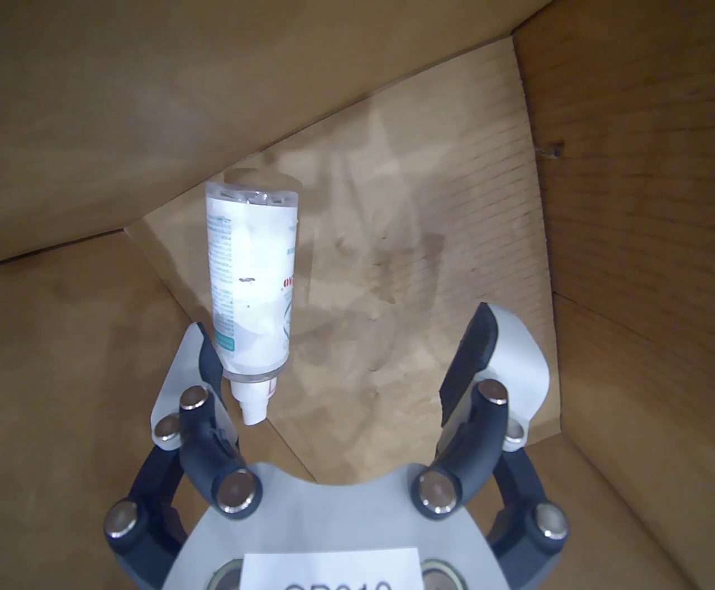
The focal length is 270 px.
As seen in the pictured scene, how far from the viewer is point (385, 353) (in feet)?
0.610

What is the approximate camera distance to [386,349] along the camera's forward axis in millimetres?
185

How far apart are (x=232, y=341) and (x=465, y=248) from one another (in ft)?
0.460

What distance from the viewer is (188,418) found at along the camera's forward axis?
2.92 inches

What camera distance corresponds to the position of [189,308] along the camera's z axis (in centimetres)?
17.2

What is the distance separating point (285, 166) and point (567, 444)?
0.279 m

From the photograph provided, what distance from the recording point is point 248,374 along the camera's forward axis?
146 millimetres

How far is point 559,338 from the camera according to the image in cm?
18.1

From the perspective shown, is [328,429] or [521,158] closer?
[521,158]

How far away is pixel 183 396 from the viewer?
0.080m

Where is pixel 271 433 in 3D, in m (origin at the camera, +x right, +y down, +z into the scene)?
(-0.059, 0.099, 0.204)

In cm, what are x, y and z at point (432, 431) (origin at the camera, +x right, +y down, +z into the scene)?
(6.7, 10.6, 21.9)

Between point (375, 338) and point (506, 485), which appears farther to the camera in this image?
point (375, 338)

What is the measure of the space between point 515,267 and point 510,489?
130 millimetres

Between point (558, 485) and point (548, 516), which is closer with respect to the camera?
point (548, 516)

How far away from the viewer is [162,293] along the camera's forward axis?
0.534 ft

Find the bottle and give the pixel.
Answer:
(251, 279)

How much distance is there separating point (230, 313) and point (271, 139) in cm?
8.7
